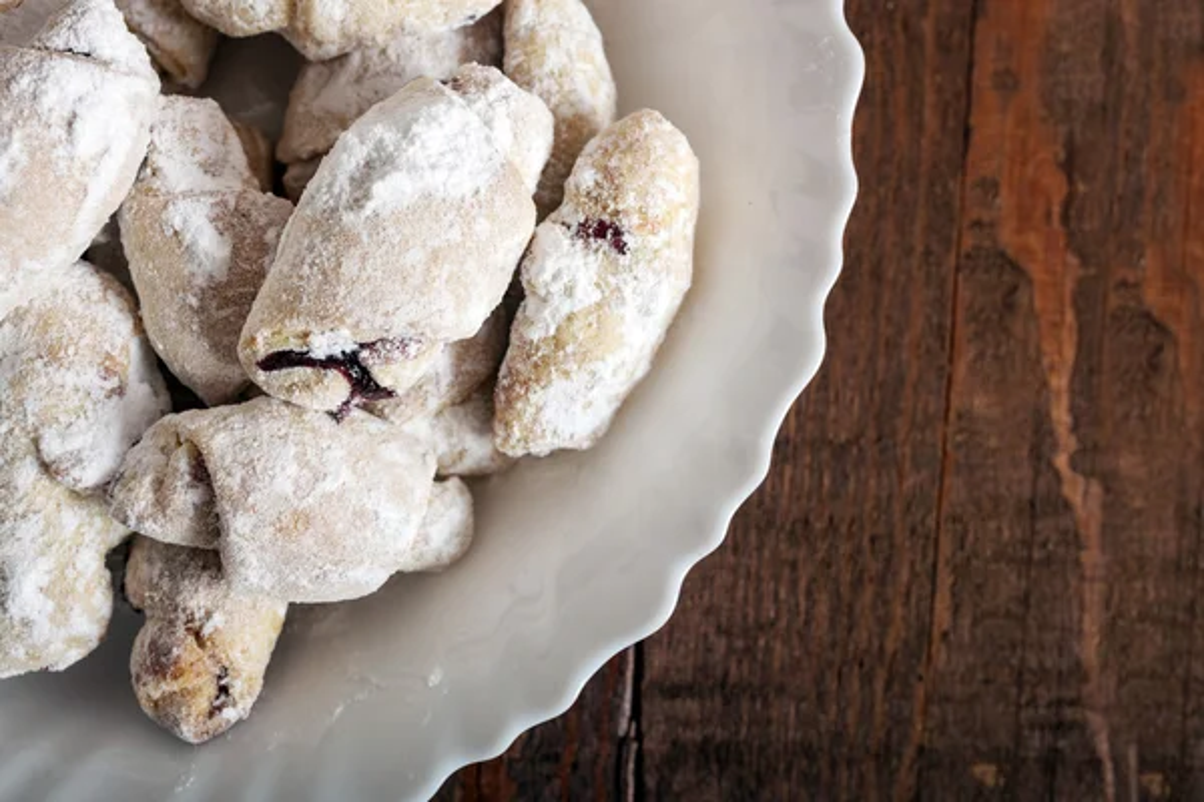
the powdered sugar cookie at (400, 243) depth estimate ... 310 mm
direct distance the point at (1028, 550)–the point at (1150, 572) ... 26 mm
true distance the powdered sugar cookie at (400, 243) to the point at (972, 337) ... 142 mm
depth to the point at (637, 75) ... 352 mm
